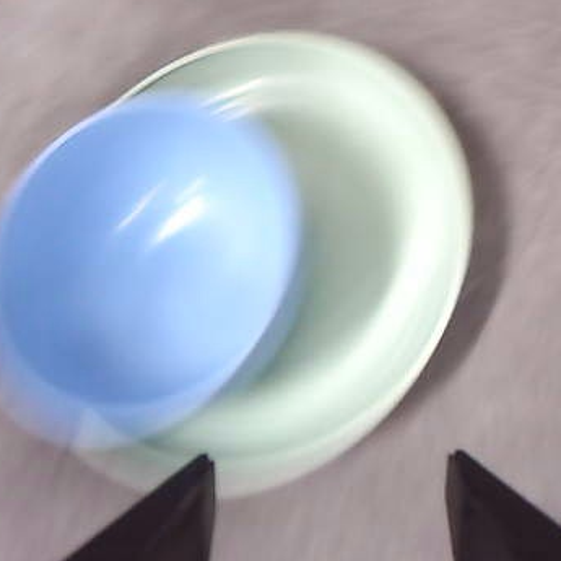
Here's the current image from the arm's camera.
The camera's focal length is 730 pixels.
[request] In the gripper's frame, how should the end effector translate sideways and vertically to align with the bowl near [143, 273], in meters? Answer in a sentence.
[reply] Move 0.084 meters left and 0.037 meters down.
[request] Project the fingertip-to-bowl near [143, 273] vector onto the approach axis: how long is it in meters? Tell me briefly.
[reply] 0.213 meters or so.
